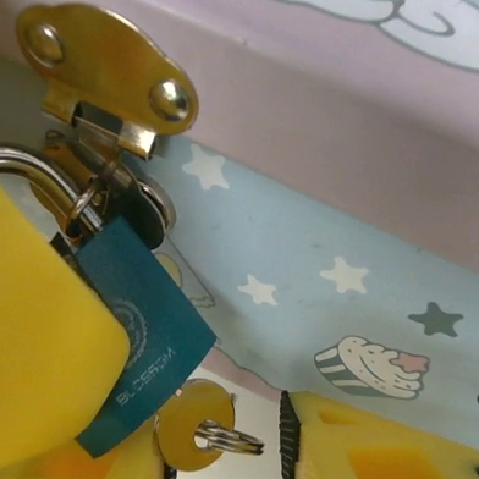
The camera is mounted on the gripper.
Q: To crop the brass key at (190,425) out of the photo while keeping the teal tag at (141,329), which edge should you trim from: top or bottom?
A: bottom
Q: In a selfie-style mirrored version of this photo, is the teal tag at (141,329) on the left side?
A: no
